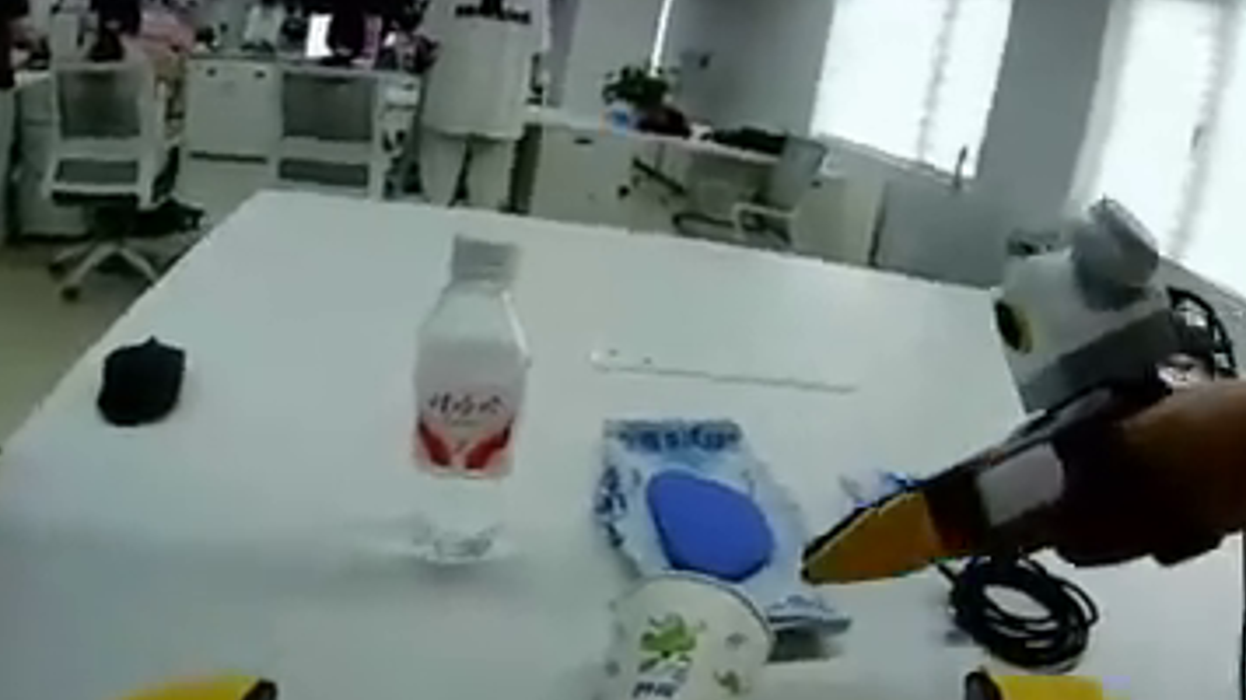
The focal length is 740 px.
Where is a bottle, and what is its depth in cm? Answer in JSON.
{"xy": [470, 376], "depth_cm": 33.9}
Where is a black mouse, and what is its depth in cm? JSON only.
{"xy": [145, 376], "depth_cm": 43.8}
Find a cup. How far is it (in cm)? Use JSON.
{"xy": [687, 656], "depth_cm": 27.6}
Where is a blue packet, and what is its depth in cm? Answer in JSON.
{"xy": [687, 498], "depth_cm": 47.2}
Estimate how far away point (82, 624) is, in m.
0.264
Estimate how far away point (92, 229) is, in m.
2.555
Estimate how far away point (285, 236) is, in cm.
89.1
